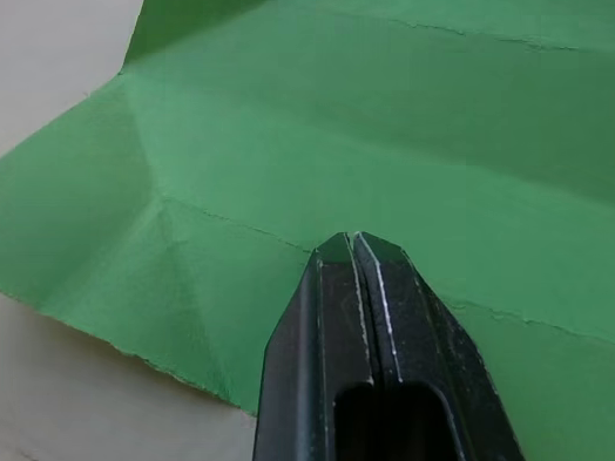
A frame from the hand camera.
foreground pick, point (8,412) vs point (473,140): point (8,412)
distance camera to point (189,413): 9 centimeters
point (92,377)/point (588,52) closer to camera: point (92,377)
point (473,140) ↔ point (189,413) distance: 9 centimeters
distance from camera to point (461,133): 12 centimeters
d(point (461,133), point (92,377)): 10 centimeters
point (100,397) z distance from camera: 9 centimeters
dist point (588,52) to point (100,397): 15 centimeters
